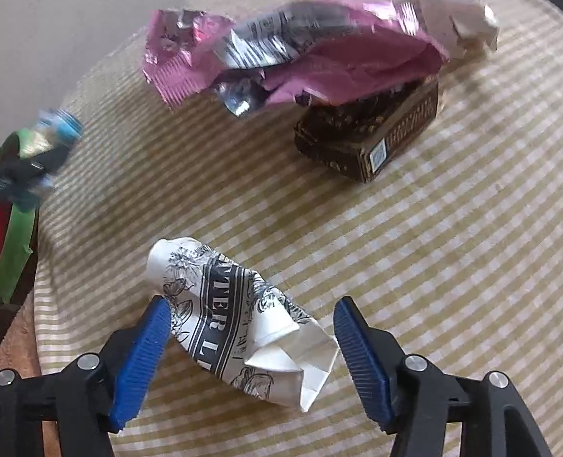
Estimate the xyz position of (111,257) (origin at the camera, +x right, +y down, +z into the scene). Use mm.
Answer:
(-121, 21, 195)

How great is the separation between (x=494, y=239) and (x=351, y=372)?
97mm

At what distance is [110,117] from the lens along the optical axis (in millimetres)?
252

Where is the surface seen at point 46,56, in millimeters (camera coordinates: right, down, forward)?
(-429, -326, 375)

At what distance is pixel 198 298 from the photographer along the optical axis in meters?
0.13

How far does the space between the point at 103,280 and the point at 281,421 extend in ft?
0.50

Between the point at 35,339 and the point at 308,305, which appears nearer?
the point at 308,305

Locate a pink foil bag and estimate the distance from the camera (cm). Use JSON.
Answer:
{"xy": [302, 55], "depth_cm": 14.2}

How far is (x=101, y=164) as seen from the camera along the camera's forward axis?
0.23 meters

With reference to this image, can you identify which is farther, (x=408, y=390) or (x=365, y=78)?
(x=365, y=78)

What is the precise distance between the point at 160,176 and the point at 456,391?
0.685 feet

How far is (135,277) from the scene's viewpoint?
182 mm

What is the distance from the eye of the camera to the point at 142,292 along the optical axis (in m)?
0.18

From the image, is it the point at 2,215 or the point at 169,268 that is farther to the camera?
the point at 2,215

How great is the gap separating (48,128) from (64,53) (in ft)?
1.34

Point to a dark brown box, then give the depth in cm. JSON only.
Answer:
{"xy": [372, 135], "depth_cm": 13.1}

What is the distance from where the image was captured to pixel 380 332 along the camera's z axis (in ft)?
0.30

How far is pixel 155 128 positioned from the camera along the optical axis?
219mm

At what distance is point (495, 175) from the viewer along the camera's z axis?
0.438 feet
